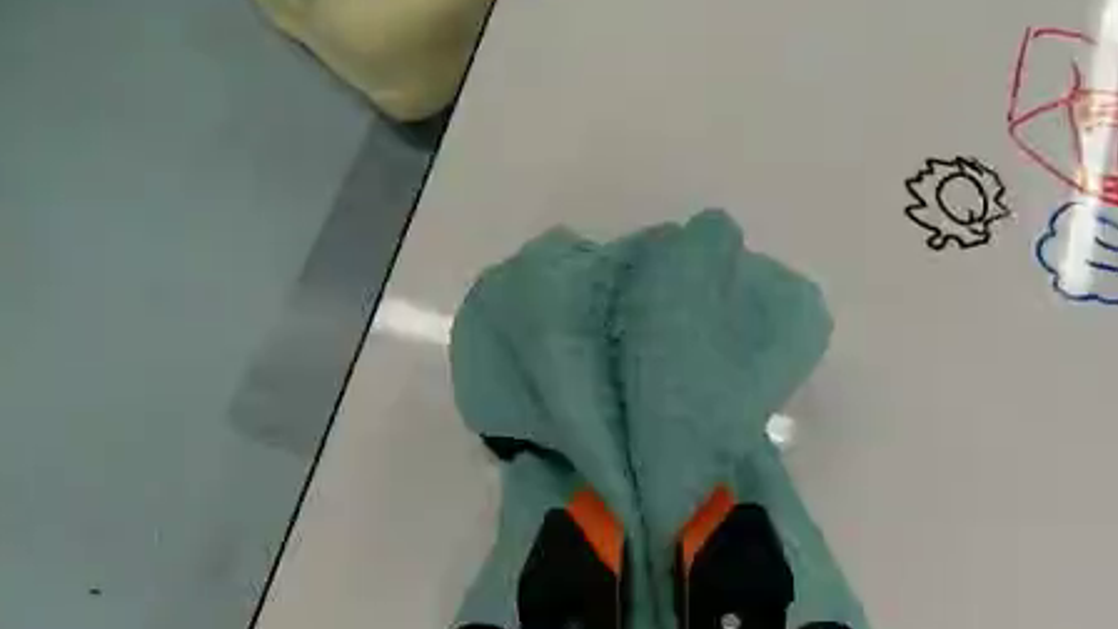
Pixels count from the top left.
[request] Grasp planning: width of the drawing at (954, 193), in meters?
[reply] Around 0.04 m
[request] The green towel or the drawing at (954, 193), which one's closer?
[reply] The green towel
